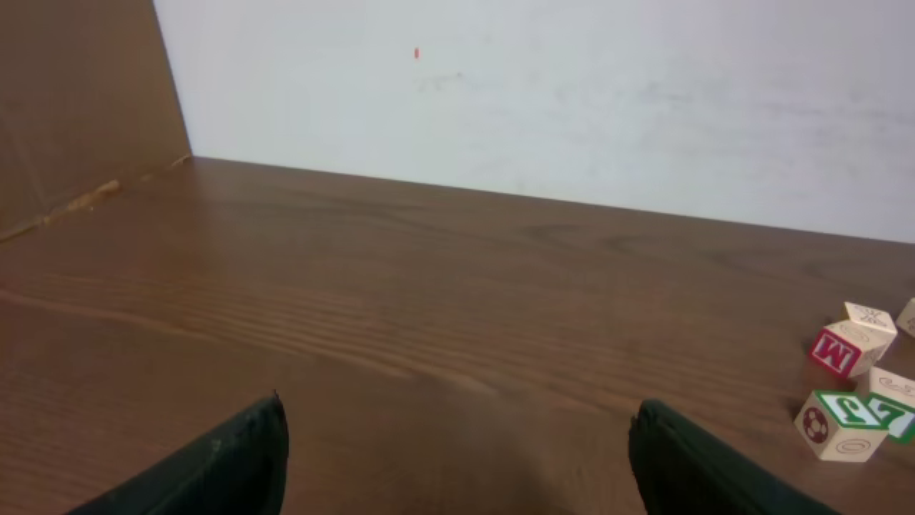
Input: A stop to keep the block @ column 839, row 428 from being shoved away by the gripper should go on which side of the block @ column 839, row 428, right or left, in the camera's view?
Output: right
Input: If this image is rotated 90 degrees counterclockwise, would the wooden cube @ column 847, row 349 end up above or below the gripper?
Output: above
